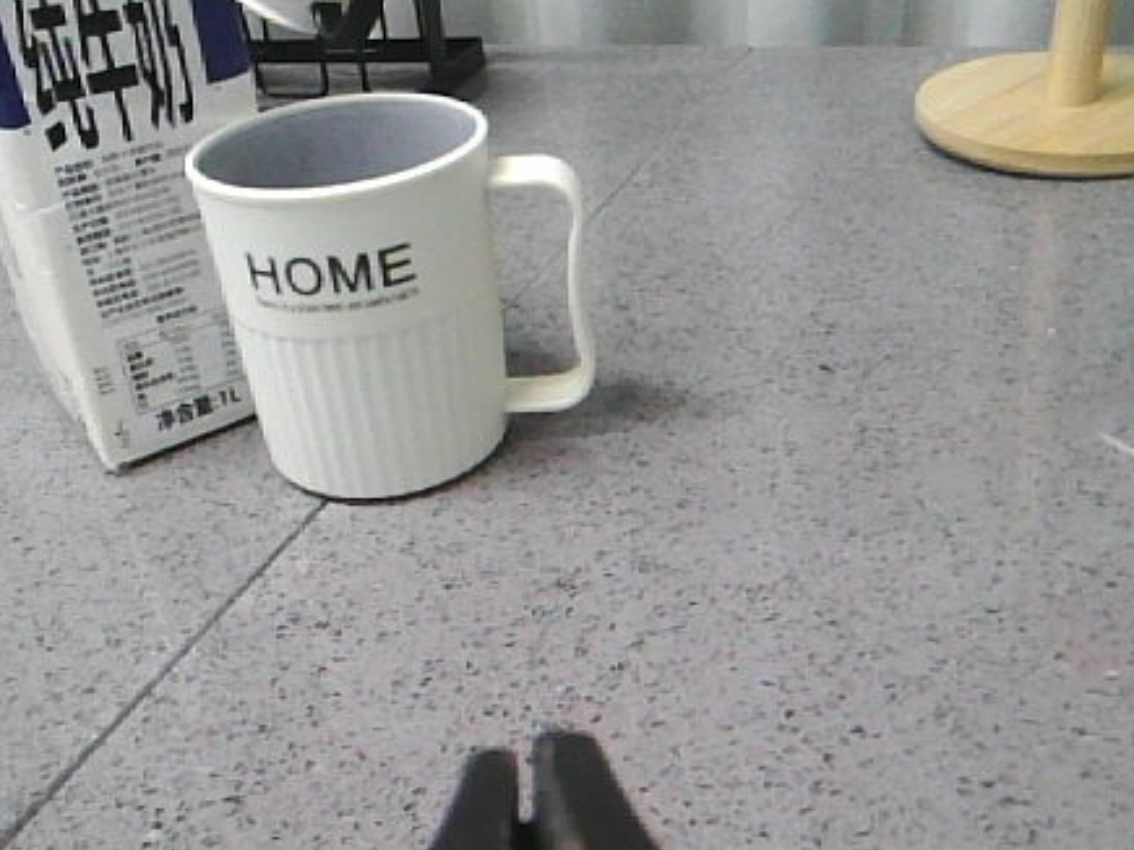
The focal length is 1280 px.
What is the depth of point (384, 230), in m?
0.33
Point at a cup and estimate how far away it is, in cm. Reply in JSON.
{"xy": [348, 217], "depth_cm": 32.4}
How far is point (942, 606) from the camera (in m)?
0.31
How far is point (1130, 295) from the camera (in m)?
0.43
